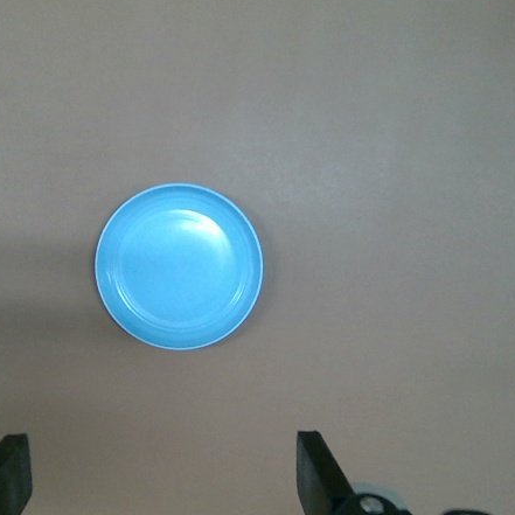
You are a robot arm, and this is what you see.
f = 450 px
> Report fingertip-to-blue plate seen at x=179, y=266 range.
around 392 mm
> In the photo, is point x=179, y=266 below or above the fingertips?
above
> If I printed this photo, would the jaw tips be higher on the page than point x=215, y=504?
yes
